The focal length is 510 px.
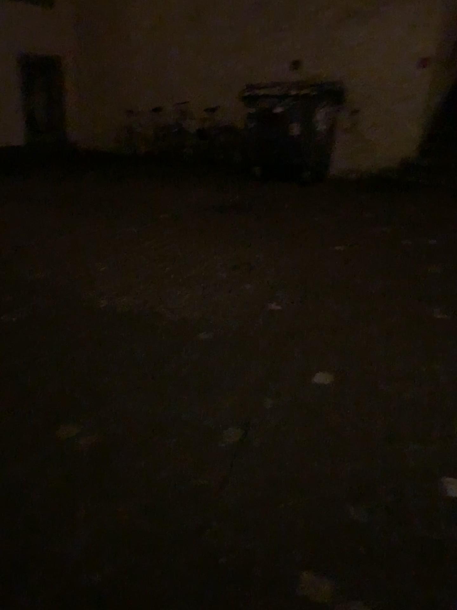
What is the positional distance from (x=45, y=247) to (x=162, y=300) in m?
1.64

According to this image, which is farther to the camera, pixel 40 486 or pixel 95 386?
pixel 95 386

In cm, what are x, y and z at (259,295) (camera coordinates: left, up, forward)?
(-23, 2, 369)

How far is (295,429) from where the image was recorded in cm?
215

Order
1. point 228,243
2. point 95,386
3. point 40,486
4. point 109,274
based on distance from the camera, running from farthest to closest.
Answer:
point 228,243 → point 109,274 → point 95,386 → point 40,486

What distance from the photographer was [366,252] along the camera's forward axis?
15.3 ft

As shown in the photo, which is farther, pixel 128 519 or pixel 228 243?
pixel 228 243

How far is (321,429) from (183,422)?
0.59m

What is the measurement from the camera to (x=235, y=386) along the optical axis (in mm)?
2471

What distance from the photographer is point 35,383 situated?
243cm

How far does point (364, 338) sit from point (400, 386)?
0.58 meters

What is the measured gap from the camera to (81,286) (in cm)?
372

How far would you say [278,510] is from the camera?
1.74 metres

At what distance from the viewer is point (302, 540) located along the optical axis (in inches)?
63.9

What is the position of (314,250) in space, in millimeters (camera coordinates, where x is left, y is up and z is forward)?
(-809, 449, 4719)

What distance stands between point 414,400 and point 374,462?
0.55 m

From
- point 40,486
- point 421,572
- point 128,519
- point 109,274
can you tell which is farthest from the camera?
point 109,274

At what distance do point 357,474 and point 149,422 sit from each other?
873mm

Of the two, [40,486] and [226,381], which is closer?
[40,486]

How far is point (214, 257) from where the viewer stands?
4.51 m

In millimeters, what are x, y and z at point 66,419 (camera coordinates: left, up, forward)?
(690, -519, 2168)

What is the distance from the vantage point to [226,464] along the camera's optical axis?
76.1 inches

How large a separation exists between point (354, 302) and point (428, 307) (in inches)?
20.3
